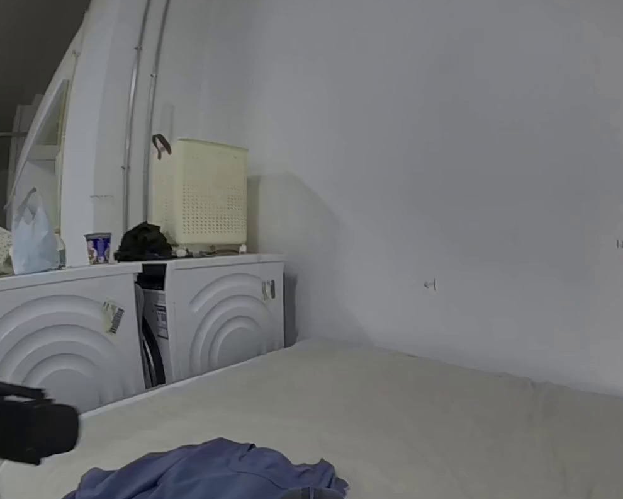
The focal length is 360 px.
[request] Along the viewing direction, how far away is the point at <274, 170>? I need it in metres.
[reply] The depth of the point at <274, 170> is 1.712 metres.
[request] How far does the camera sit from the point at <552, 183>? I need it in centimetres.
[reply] Along the camera's viewing axis, the point at <552, 183> is 96.0 centimetres out.
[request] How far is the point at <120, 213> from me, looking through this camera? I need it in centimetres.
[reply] The point at <120, 213> has a depth from the camera of 176.3 centimetres.
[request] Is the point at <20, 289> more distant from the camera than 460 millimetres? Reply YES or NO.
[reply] YES
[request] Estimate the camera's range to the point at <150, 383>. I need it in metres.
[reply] The depth of the point at <150, 383> is 1.006 metres.
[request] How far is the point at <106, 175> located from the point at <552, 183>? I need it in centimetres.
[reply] The vector from the point at <106, 175> to the point at <552, 183> has a length of 196.9 centimetres.
